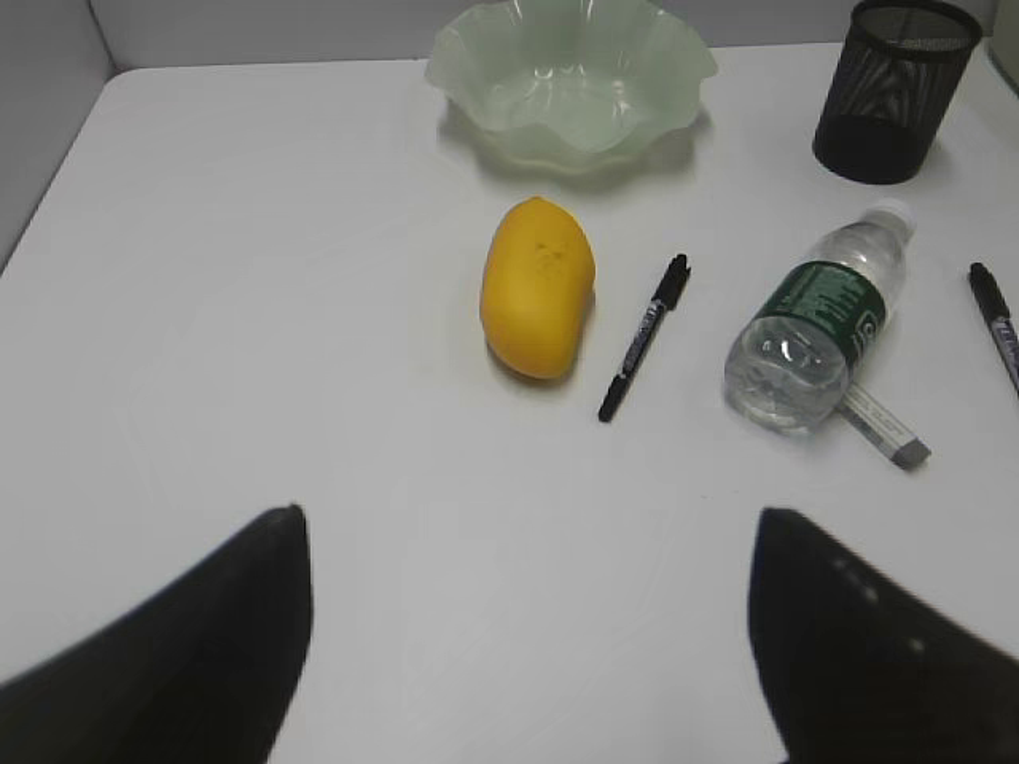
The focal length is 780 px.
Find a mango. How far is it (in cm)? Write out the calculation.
Location: (540, 287)
Edges: (483, 275), (591, 302)
Size in pixels = √((591 - 483)² + (302 - 275)²) = 111 px
Real size ≈ 6.6 cm
Distance = focal length × real size / size in pixels = 780 × 6.6 / 111 = 46.4 cm
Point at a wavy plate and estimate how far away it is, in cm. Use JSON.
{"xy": [573, 81], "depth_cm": 65.8}
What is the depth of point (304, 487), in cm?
40.6
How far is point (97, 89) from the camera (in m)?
0.659
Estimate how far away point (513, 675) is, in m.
0.343
